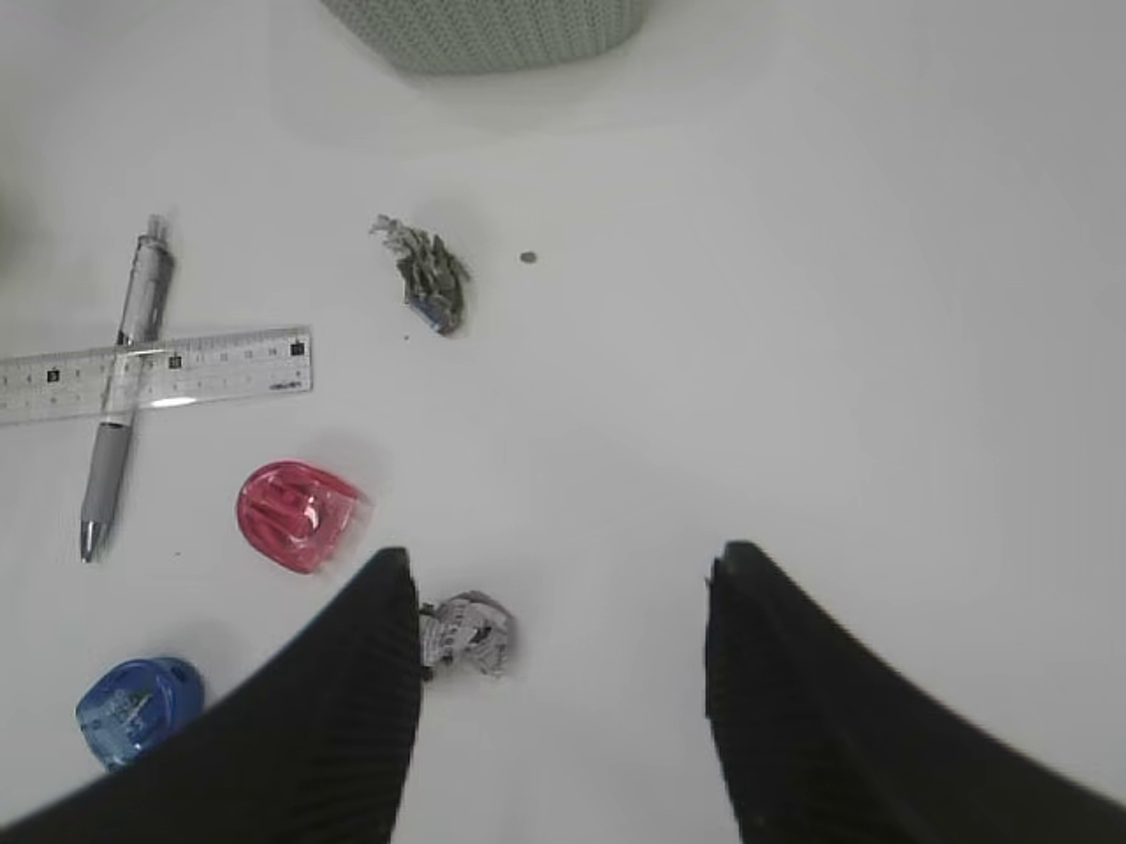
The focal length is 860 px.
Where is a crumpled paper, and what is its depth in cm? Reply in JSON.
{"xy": [468, 630], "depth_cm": 29.0}
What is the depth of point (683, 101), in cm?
36.1
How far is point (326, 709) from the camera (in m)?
0.08
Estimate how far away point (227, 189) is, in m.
0.39
